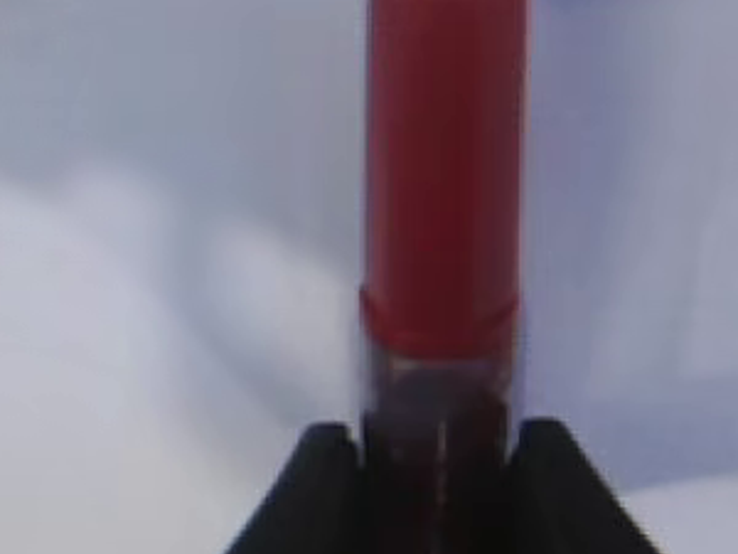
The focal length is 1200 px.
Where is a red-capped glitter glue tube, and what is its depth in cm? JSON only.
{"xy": [446, 18], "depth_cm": 9.0}
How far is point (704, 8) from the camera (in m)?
0.108
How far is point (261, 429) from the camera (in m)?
0.136
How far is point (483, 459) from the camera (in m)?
0.105
